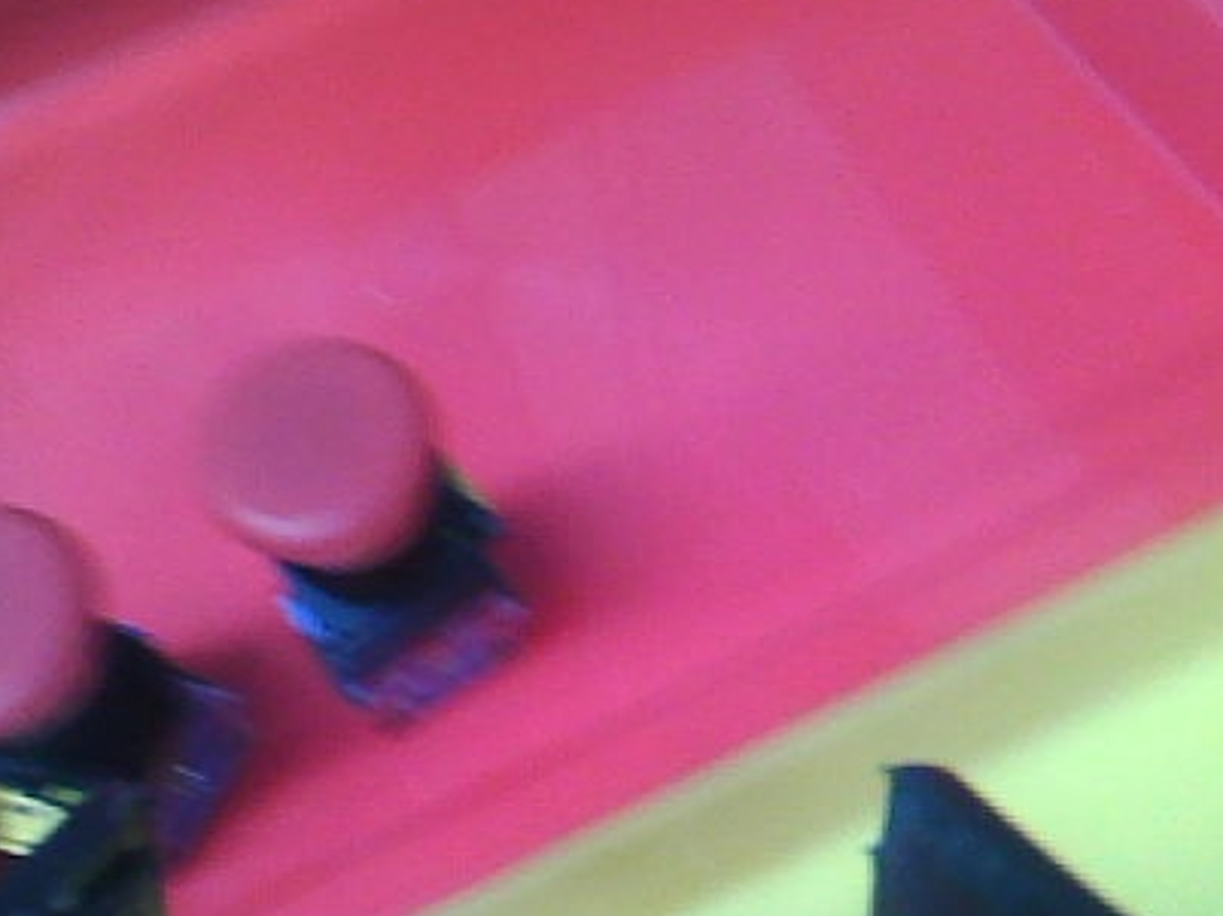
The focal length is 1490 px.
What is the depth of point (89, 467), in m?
0.330
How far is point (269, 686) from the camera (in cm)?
29.9
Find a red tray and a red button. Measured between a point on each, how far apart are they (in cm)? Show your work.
Red tray: pixel (847, 208), depth ≈ 33.9 cm
Red button: pixel (320, 470), depth ≈ 22.9 cm
Offset across the image ≈ 12.1 cm
Depth offset = 33.9 - 22.9 = 11.0 cm
Straight-line distance = sqrt(offset across the image^2 + depth offset^2) = sqrt(12.1^2 + 11.0^2) = 16.4 cm
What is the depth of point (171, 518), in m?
0.322
